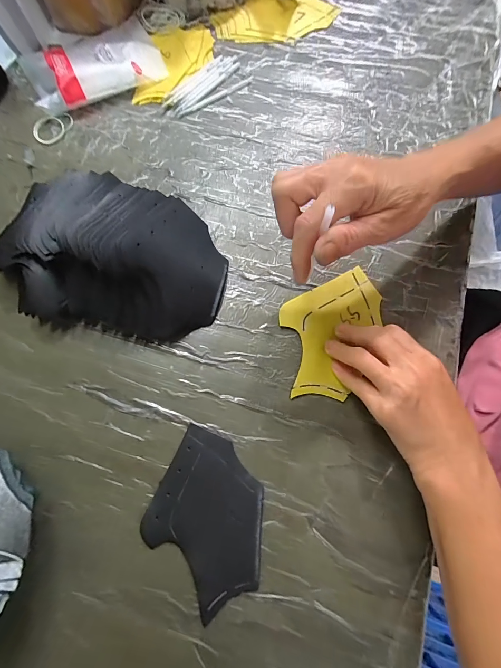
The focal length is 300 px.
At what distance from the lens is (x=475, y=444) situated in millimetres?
223

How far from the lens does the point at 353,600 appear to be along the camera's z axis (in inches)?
9.49

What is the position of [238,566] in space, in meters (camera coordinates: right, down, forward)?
(-0.010, 0.194, 0.251)

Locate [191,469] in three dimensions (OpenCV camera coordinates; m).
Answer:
(-0.053, 0.123, 0.273)

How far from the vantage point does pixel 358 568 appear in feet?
0.81

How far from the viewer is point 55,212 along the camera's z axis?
0.29 metres

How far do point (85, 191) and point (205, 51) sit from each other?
29.1cm

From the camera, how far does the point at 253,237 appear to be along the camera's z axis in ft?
1.12

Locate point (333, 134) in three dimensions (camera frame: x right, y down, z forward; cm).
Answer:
(10.4, -25.0, 37.9)

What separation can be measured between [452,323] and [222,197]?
0.29m

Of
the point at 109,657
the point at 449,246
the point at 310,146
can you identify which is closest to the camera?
the point at 109,657

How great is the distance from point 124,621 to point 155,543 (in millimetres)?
58

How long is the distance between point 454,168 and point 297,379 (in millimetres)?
209

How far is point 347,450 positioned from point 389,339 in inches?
4.26

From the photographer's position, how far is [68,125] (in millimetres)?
396

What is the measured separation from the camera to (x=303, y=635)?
0.24 m

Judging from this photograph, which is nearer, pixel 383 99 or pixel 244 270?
pixel 244 270

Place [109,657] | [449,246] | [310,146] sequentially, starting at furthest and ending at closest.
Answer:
[310,146]
[449,246]
[109,657]

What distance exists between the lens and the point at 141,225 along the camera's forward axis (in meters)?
0.29

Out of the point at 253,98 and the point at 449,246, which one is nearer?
the point at 449,246

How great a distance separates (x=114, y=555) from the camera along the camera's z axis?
25.7 cm

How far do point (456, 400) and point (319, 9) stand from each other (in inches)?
22.05
